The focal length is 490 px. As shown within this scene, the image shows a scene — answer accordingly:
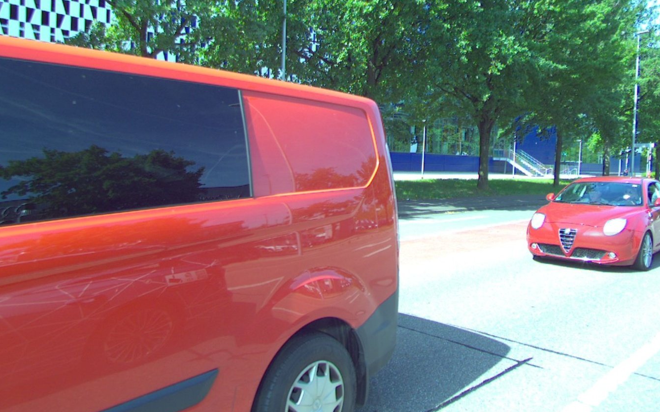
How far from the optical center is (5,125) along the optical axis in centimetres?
159

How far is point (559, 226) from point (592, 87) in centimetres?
2306

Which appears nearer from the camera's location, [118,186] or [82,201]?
[82,201]

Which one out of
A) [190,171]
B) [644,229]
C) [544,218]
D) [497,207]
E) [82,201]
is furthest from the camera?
[497,207]

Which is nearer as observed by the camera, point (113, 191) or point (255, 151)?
point (113, 191)

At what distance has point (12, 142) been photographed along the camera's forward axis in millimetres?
1593

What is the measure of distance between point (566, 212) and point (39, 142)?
8.39 m

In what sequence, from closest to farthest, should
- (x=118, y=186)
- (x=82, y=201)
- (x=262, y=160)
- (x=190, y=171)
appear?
(x=82, y=201), (x=118, y=186), (x=190, y=171), (x=262, y=160)

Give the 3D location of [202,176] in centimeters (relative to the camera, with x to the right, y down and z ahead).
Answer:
(-58, -13, 218)

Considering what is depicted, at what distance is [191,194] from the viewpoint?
197 cm

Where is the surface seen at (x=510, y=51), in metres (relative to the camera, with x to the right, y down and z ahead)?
(6.08, -5.05, 16.88)

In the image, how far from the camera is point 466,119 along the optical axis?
26.7 meters

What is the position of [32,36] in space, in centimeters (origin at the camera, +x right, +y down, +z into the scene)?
(-108, -59, 164)

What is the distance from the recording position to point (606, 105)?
104ft

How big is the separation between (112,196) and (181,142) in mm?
772

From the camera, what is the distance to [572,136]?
1362 inches

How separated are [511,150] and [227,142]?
58.4 m

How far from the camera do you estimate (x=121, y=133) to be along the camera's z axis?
2391mm

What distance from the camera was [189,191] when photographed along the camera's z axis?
6.64 ft

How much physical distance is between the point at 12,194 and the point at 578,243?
8.09 m

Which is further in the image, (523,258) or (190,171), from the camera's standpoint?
(523,258)

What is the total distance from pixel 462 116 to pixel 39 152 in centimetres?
3052

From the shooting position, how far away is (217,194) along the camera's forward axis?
6.77ft
